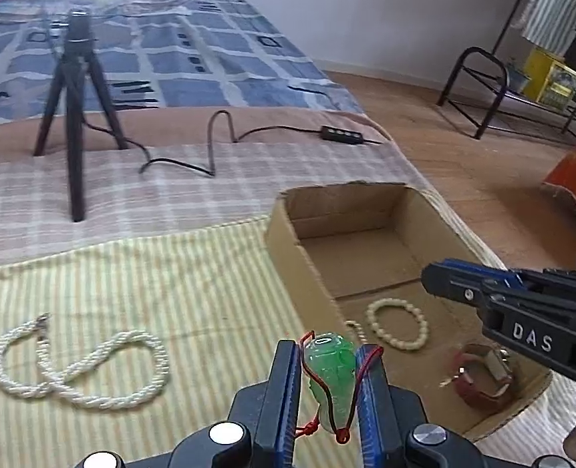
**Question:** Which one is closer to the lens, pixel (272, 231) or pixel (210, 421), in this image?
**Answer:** Pixel (210, 421) is nearer the lens.

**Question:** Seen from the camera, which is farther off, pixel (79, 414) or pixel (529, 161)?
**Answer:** Pixel (529, 161), I'd say.

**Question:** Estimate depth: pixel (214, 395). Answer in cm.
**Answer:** Somewhere near 27.8 cm.

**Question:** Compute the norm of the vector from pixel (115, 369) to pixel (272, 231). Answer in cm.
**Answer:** Close to 18.3 cm.

